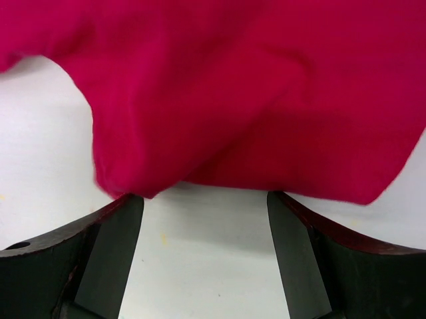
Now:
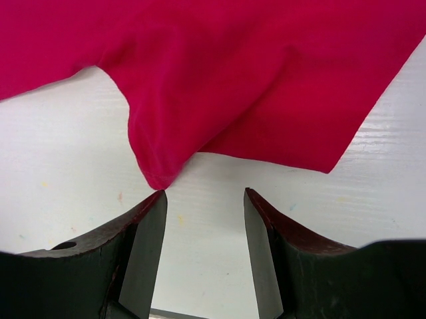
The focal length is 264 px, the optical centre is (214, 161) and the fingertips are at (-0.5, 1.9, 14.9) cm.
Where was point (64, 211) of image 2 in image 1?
[30, 226]
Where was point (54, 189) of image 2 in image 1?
[14, 202]
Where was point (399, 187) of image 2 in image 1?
out of view
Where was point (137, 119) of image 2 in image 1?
[102, 125]
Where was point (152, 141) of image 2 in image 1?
[123, 153]
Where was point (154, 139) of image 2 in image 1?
[126, 150]
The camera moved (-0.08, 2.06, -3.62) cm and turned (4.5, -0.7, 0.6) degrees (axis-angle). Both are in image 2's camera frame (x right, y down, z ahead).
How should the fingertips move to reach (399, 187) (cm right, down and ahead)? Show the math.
In image 1: out of view, so can't triangulate
Depth by eye ≈ 16.6 cm
Right of the camera ≈ 11.8 cm
Down from the camera ≈ 1.7 cm
From the fingertips = (right, down, depth) − fingertips = (11.8, 1.7, 16.6) − (-0.5, 1.9, 14.9) = (12.3, -0.2, 1.7) cm
Between the fingers? no
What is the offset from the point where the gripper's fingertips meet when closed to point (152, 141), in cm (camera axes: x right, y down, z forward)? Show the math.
In image 1: (123, 153)
Lens distortion: small
Corrected for the turn = (123, 153) rotated by (-4.5, 0.7, -0.6) degrees = (127, 175)
Parallax in y = 175 − 141 = 34 px
Pixels from centre = 175 − 161 = 14 px
Depth = (focal length × move down − pixels from centre × move ahead) / parallax = (264 × 2.06 − 14 × (-3.62)) / 34 = (543.84 − (-50.68)) / 34 = 594.52 / 34 = 17.5 cm
Right of the camera = (x − centre x) × depth / focal length = (152 − 214) × 17.5 / 264 = -4.1 cm
Down from the camera = (y − centre y) × depth / focal length = (141 − 161) × 17.5 / 264 = -1.3 cm
From the fingertips = (right, down, depth) − fingertips = (-4.1, -1.3, 17.5) − (-0.5, 1.9, 14.9) = (-3.6, -3.2, 2.6) cm
Between the fingers? no
